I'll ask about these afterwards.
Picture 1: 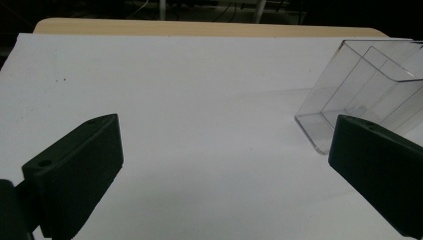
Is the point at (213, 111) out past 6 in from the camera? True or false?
true
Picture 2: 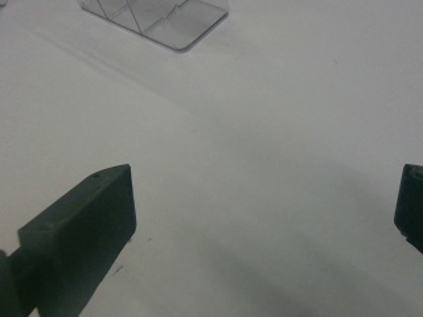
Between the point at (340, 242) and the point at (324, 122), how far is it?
about 2.8 in
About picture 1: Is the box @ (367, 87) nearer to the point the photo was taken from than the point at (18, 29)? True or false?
true
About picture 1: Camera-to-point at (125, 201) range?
about 6.6 in
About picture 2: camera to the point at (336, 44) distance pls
about 7.7 in
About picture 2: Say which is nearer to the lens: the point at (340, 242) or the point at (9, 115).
the point at (340, 242)
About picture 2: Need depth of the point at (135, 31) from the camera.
about 9.2 in
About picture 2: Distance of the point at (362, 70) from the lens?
about 7.1 in
